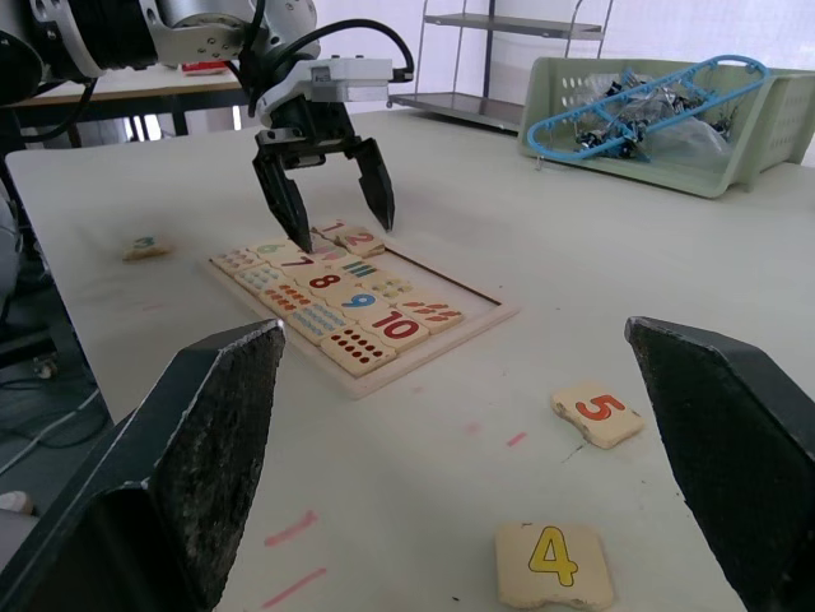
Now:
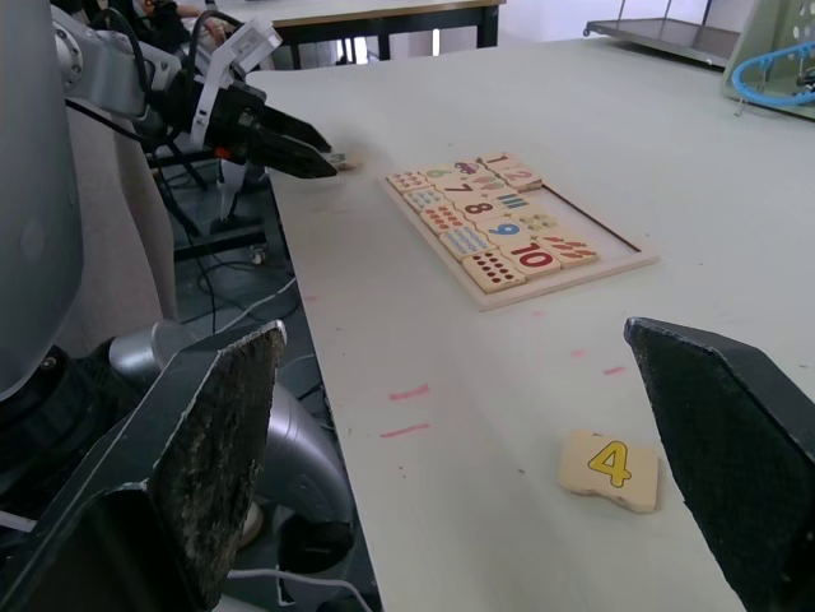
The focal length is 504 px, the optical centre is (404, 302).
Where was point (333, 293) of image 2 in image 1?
hidden
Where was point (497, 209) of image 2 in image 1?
[345, 280]
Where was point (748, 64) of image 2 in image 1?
[536, 127]
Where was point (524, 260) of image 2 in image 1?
[388, 332]
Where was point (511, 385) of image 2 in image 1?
[413, 486]
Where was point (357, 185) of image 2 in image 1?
[174, 272]
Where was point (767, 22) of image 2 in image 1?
[541, 93]
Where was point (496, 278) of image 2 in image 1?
[363, 358]
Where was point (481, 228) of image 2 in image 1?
[333, 303]
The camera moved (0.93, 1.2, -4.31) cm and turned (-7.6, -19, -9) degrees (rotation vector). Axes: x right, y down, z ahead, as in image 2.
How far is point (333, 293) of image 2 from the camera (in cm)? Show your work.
Same point in image 1: hidden, so can't triangulate
Depth: about 31.1 cm
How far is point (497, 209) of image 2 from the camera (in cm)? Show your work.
Same point in image 1: (345, 280)
Lens distortion: small
With the camera's turn undone = (345, 280) rotated by (7.6, 19, 9) degrees = (524, 215)
Disparity in x = 524 - 497 = 27 px
Pixels from centre = 524 - 404 = 120 px
Depth = (focal length * move right - pixels from centre * move ahead) / disparity = (504 * 0.93 - 120 * (-4.31)) / 27 = (468.72 - (-517.2)) / 27 = 985.92 / 27 = 36.5 cm
